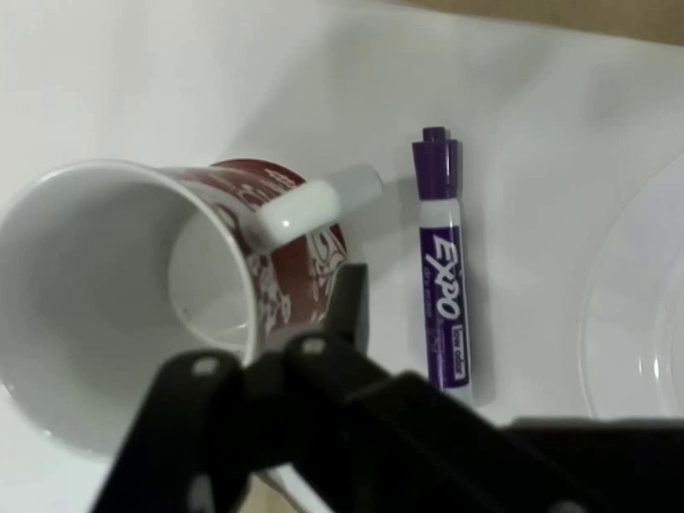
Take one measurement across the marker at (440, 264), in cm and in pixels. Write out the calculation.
Actual span ≈ 1.7 cm
Opposite edges: (420, 265), (463, 263)
Span in pixels = √((463 - 420)² + (265 - 263)²) = 43 px
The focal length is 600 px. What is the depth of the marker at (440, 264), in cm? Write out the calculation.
Depth = focal length × actual span / span in pixels = 600 × 1.7 / 43 = 23.7 cm
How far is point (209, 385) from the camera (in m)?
0.10
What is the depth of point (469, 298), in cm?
25.5
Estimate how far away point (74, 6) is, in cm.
27.0
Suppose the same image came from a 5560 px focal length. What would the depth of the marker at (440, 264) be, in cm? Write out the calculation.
Depth = focal length × actual span / span in pixels = 5560 × 1.7 / 43 = 219.8 cm
